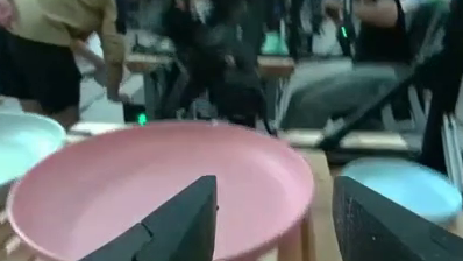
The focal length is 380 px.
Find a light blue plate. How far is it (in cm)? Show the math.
Position in the image: (410, 183)
Opposite edges: (364, 159), (459, 210)
Span in the image = sqrt((459 - 364)^2 + (210 - 159)^2) = 108 px
Real span: about 20.1 cm
Distance = focal length * real span / span in the image = 380 * 20.1 / 108 = 70.7 cm
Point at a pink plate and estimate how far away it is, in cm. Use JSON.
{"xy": [122, 155], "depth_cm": 28.0}
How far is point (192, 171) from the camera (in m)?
0.292
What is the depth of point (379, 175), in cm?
70.7
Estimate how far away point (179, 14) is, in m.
0.450
